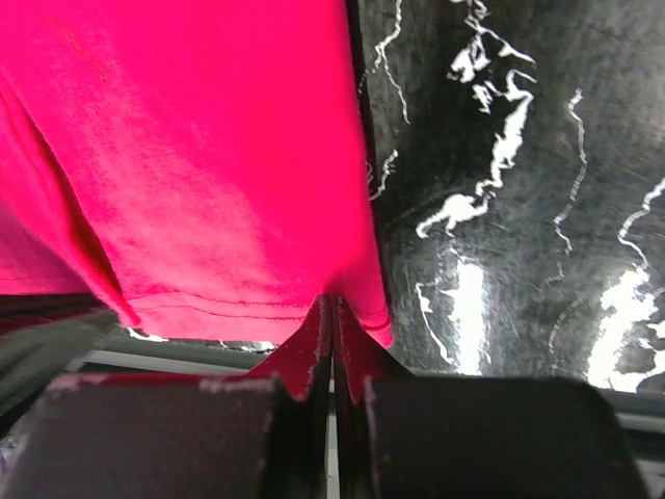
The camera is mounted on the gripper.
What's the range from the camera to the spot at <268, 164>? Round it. roughly 12 cm
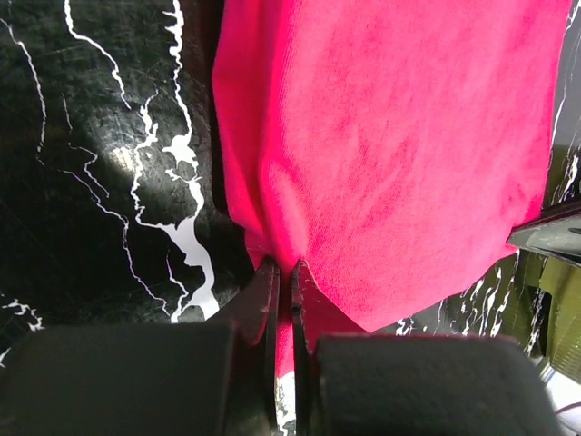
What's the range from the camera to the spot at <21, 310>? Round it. roughly 10 cm
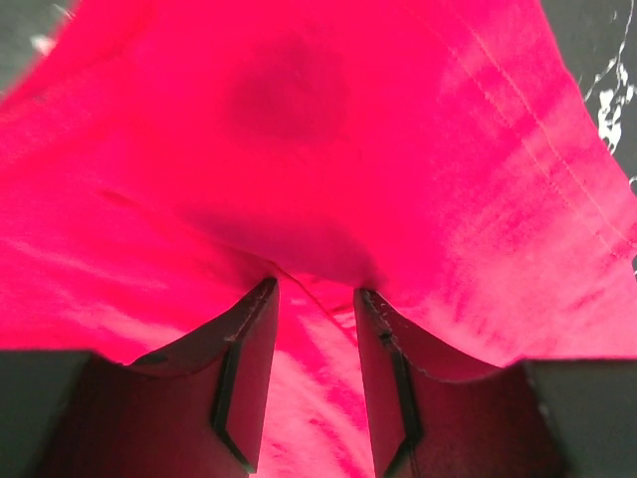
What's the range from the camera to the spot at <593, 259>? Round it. roughly 18 cm
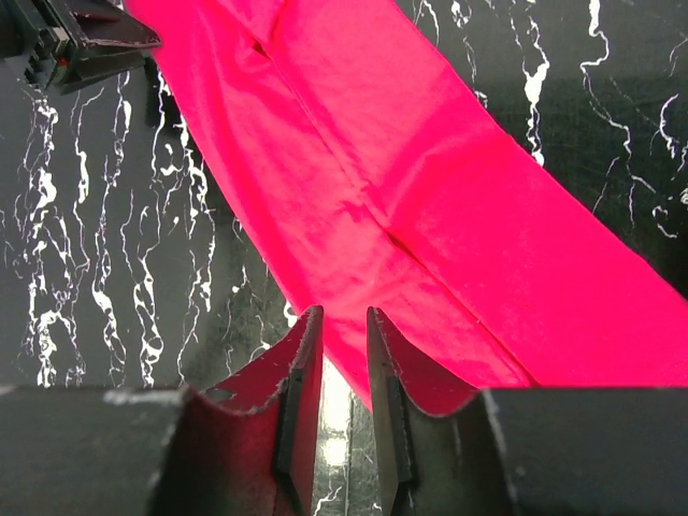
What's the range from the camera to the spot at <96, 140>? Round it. roughly 42 cm
